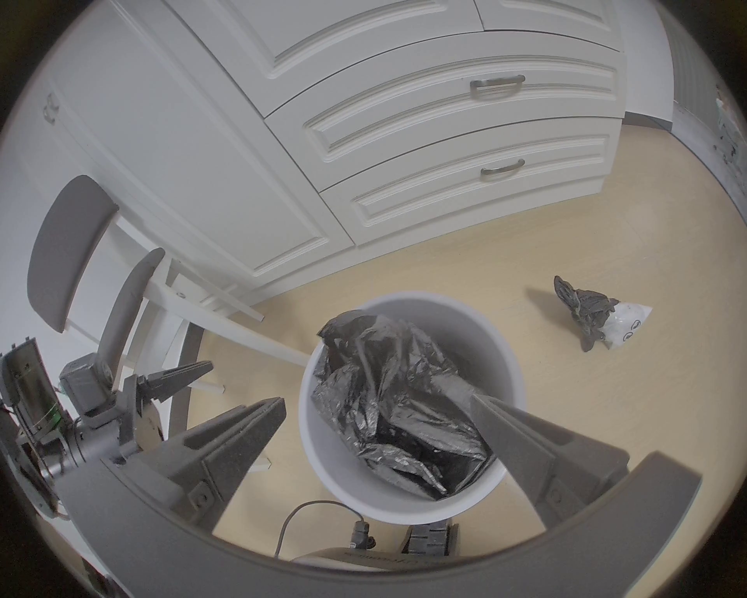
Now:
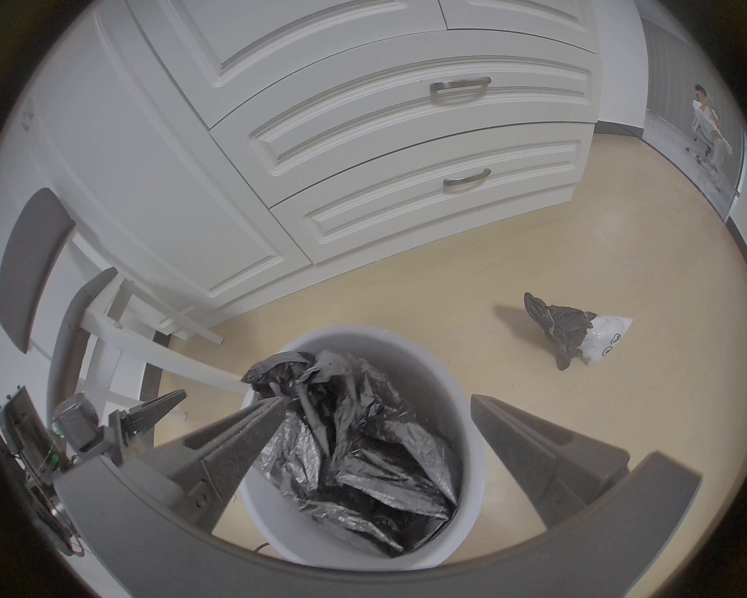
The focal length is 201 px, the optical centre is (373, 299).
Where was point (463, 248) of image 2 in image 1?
[498, 234]
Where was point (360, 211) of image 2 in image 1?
[403, 197]
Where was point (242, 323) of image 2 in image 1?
[284, 301]
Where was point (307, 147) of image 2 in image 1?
[358, 137]
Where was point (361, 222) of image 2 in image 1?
[403, 207]
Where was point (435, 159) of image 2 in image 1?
[474, 150]
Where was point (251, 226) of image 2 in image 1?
[301, 209]
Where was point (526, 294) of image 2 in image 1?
[556, 277]
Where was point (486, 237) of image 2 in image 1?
[519, 224]
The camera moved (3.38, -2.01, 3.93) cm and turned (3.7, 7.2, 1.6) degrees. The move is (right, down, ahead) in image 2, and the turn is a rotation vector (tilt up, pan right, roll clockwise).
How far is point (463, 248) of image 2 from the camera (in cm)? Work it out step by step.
In image 1: (498, 234)
Lens distortion: too large to triangulate
Depth ~ 47.7 cm
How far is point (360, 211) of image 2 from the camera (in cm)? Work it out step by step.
In image 1: (403, 197)
Lens distortion: too large to triangulate
Depth ~ 39.8 cm
